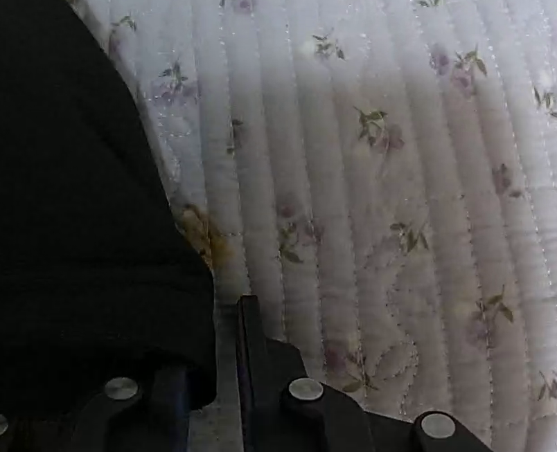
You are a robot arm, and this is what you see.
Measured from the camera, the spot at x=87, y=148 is 11.7 cm away.
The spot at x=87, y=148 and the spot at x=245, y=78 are 5.8 cm apart.
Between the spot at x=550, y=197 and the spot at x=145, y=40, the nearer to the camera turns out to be the spot at x=550, y=197.
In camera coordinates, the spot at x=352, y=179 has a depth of 12.8 cm.
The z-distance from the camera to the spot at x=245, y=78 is 13.8 cm.
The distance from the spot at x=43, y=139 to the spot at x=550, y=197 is 16.3 cm.
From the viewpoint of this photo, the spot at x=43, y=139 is 11.3 cm away.
